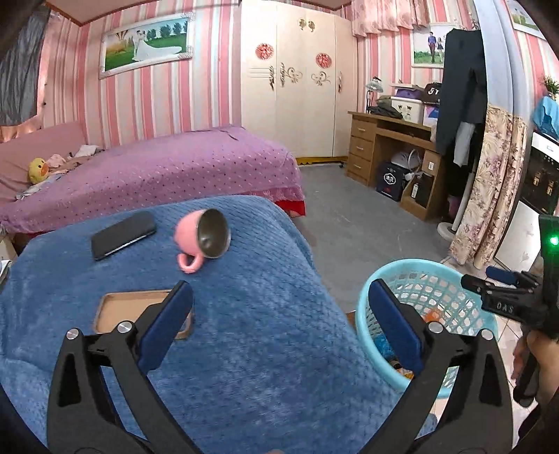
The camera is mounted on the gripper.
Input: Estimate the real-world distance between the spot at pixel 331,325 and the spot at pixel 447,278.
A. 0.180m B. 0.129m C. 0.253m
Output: C
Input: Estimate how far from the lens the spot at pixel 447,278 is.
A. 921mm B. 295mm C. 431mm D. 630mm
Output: B
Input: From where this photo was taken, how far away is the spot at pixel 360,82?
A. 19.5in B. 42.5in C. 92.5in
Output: C
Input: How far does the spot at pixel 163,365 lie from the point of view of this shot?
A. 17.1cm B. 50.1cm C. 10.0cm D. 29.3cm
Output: A
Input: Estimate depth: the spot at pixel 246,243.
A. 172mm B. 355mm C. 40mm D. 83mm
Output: B
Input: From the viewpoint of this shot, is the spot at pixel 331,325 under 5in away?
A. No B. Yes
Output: A
